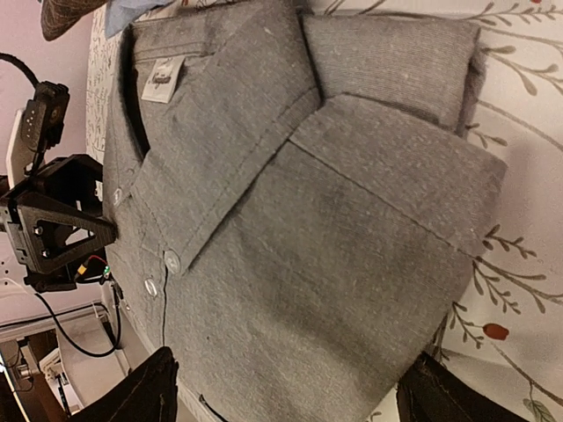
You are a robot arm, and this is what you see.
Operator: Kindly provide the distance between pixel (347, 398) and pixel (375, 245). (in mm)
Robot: around 57 millimeters
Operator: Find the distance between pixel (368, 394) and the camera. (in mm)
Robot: around 83 millimeters
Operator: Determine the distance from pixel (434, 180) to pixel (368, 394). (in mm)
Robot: around 70 millimeters
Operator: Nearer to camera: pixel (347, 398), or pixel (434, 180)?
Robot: pixel (434, 180)
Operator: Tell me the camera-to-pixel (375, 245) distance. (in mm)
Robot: around 75 millimeters
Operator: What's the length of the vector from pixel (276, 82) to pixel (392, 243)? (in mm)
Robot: around 58 millimeters
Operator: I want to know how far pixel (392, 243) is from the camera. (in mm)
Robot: around 72 millimeters
